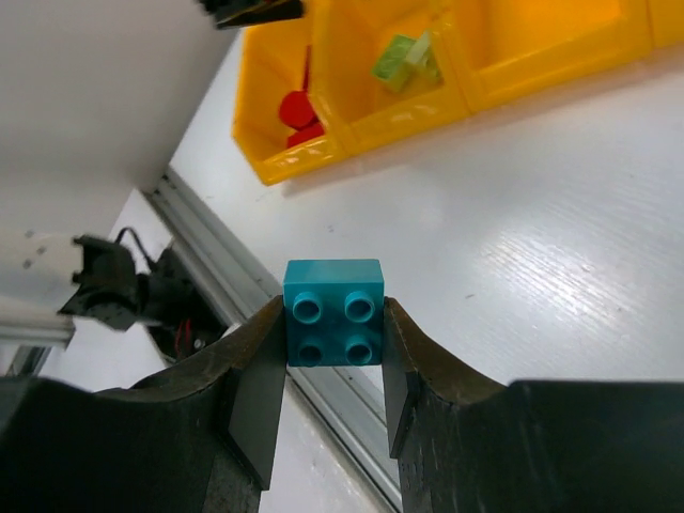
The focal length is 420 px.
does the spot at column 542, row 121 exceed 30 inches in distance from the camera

no

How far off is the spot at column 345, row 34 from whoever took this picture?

Its depth is about 40.8 centimetres.

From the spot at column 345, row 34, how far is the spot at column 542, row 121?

The distance is about 20.8 centimetres.

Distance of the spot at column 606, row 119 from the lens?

Roughly 29.5 centimetres.

